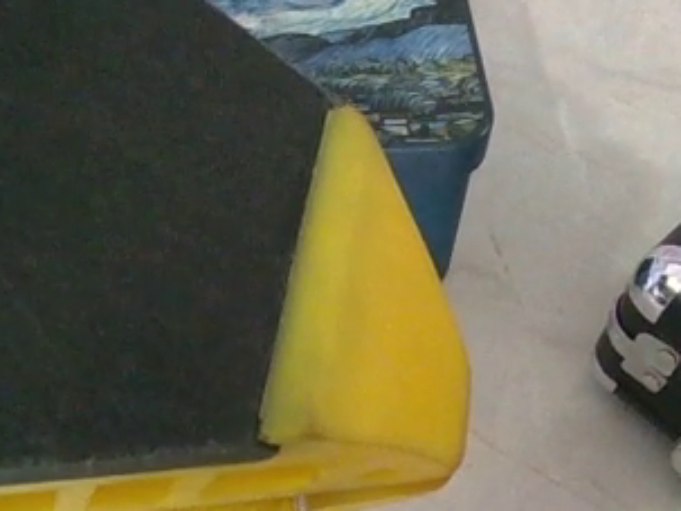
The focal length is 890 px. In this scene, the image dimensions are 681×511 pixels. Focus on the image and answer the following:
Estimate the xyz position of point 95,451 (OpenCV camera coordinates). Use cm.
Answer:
(-1.8, 1.5, 6.4)

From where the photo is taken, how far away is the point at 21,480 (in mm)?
63

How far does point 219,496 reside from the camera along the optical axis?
8.1 cm

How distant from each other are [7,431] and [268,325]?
0.074ft

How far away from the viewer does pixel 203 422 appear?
2.70 inches

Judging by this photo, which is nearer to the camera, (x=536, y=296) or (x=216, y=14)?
(x=216, y=14)

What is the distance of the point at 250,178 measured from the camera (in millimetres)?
79

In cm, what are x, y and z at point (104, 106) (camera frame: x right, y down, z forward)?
(-2.0, -1.2, 7.6)

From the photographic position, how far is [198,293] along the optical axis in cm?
7.3

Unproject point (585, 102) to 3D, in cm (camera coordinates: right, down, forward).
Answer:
(9.9, -6.1, 37.0)

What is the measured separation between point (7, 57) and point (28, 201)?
13 millimetres

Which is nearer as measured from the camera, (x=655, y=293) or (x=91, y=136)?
(x=91, y=136)

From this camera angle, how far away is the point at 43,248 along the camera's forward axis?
0.069m

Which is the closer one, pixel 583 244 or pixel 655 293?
pixel 655 293

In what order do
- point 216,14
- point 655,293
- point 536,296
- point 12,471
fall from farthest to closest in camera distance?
1. point 536,296
2. point 655,293
3. point 216,14
4. point 12,471

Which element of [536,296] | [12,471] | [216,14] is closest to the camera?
[12,471]

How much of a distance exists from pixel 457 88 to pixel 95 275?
0.207m

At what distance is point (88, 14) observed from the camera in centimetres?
7.9

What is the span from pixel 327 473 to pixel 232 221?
2.6cm

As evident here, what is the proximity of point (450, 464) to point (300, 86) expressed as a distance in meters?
0.042

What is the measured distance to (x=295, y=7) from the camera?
28.2 centimetres

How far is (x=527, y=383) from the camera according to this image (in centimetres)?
29.0

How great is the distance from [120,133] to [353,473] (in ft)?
0.126
